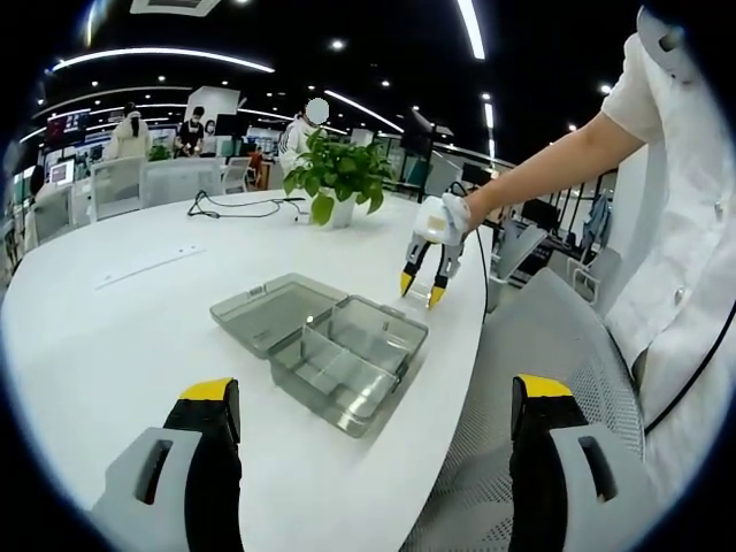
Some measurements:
Give me the depth of pixel (507, 324). (Unit: mm) Roughly is fine. Answer in a sentence.
Answer:
I'd estimate 338 mm.
Which is closer to where the photo was taken from, pixel (568, 299) or pixel (499, 131)? Answer in a sentence.
Answer:
The closer one is pixel (568, 299).
Ranking pixel (361, 447) and the box @ (346, 362) by distance from the camera, which comes out farther? Answer in a sentence.
Answer:
The box @ (346, 362) is further.
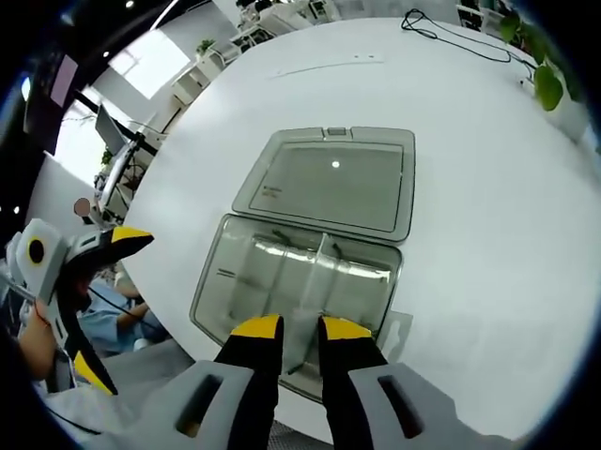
Give me the depth of the box @ (245, 282). (Unit: mm) Roughly is fine. Answer in a sentence.
Answer:
I'd estimate 198 mm.
Which is closer to where the photo was taken from, pixel (376, 78) or pixel (192, 126)? Answer in a sentence.
Answer:
The closer one is pixel (376, 78).
Ranking pixel (397, 222) and pixel (443, 177) by distance from the camera, which comes out farther? Answer in a sentence.
Answer:
Pixel (443, 177) is further.
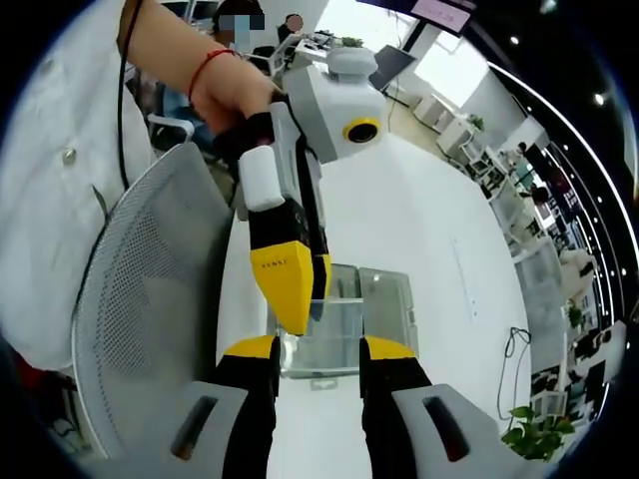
Give me the depth of pixel (312, 389). (Unit: mm) Roughly is fine. Answer in a sentence.
Answer:
I'd estimate 244 mm.
Which is closer to where the photo was taken from, pixel (196, 244) or pixel (288, 275)? Answer in a sentence.
Answer:
The closer one is pixel (288, 275).
Ranking pixel (196, 348) and pixel (474, 148) by distance from the camera, which comes out farther? Answer in a sentence.
Answer:
Pixel (474, 148) is further.
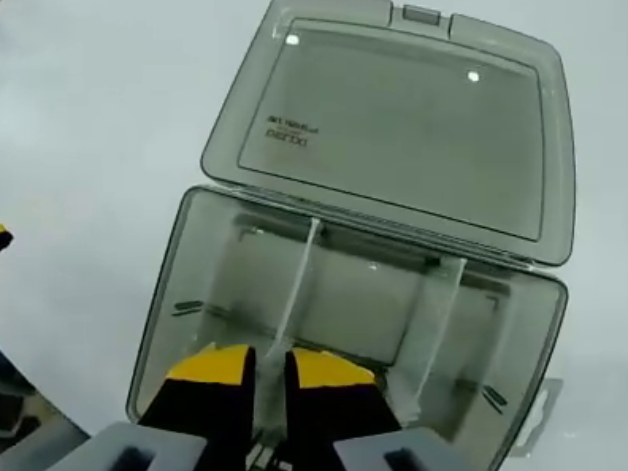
Give me the depth of the lid @ (397, 119). (Unit: mm) Roughly is fine. Answer in a sentence.
Answer:
I'd estimate 139 mm.
Which is closer to where the photo was taken from, pixel (291, 167) or pixel (113, 148)? Answer in a sentence.
Answer:
The closer one is pixel (291, 167).
Ranking pixel (279, 225) and the plastic box @ (170, 305) by distance from the camera, which comes out farther? Answer in a sentence.
Answer:
Pixel (279, 225) is further.
